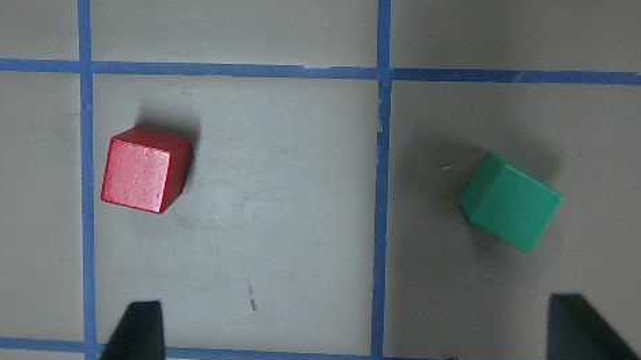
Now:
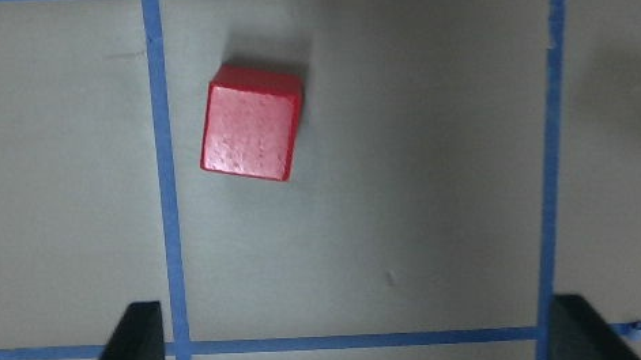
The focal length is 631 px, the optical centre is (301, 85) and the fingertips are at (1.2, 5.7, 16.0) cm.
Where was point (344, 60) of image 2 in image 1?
[224, 130]
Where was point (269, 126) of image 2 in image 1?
[151, 172]
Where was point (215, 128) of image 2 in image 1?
[113, 170]
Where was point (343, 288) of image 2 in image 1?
[216, 309]
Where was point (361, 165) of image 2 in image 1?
[232, 210]
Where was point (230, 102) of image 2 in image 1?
[125, 152]
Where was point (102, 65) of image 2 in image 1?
[48, 122]
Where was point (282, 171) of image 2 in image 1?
[159, 206]
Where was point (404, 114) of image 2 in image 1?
[267, 174]
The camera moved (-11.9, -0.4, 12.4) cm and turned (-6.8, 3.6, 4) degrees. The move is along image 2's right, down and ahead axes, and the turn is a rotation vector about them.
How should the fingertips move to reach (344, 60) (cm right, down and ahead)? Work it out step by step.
In image 1: (224, 130)
Lens distortion: small
With the camera's turn undone = (224, 130) rotated by (6.8, -3.6, -4) degrees = (184, 62)
Shift in x = 184 - 344 = -160 px
Pixels from centre = 184 - 301 = -117 px
Depth = (focal length × move right - pixels from centre × move ahead) / shift = (631 × (-11.9) - (-117) × 12.4) / (-160) = (-7508.9 - (-1450.8)) / (-160) = -6058.1 / (-160) = 37.9 cm
Right of the camera = (x - centre x) × depth / focal length = (344 - 301) × 37.9 / 631 = 2.6 cm
Down from the camera = (y - centre y) × depth / focal length = (60 - 85) × 37.9 / 631 = -1.5 cm
Offset = (right, down, depth) - fingertips = (2.6, -1.5, 37.9) - (1.2, 5.7, 16.0) = (1.4, -7.2, 21.9) cm
Between the fingers? no
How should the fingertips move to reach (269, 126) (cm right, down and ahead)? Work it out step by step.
In image 1: (151, 172)
Lens distortion: small
With the camera's turn undone = (151, 172) rotated by (6.8, -3.6, -4) degrees = (114, 109)
Shift in x = 114 - 269 = -155 px
Pixels from centre = 114 - 301 = -187 px
Depth = (focal length × move right - pixels from centre × move ahead) / shift = (631 × (-11.9) - (-187) × 12.4) / (-155) = (-7508.9 - (-2318.8)) / (-155) = -5190.1 / (-155) = 33.5 cm
Right of the camera = (x - centre x) × depth / focal length = (269 - 301) × 33.5 / 631 = -1.7 cm
Down from the camera = (y - centre y) × depth / focal length = (126 - 85) × 33.5 / 631 = 2.2 cm
Offset = (right, down, depth) - fingertips = (-1.7, 2.2, 33.5) - (1.2, 5.7, 16.0) = (-2.9, -3.5, 17.5) cm
Between the fingers? no
